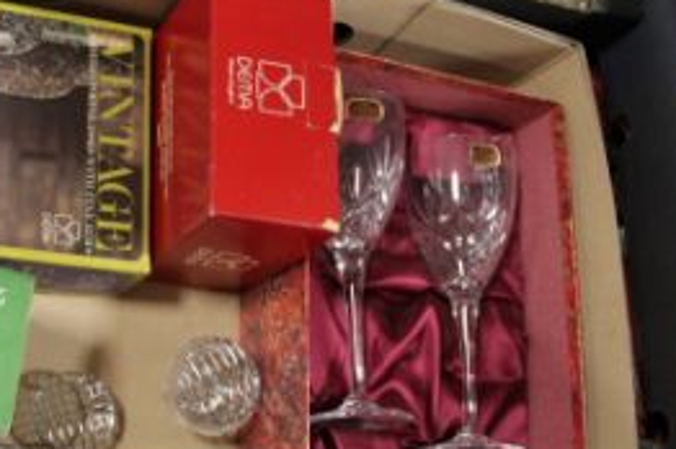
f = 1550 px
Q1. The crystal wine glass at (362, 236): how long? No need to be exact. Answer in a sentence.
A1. In real life, the crystal wine glass at (362, 236) is about 21 centimeters long.

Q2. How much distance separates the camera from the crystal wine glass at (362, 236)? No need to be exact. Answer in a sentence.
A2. Judging by eye, the crystal wine glass at (362, 236) is 98 centimeters from the camera.

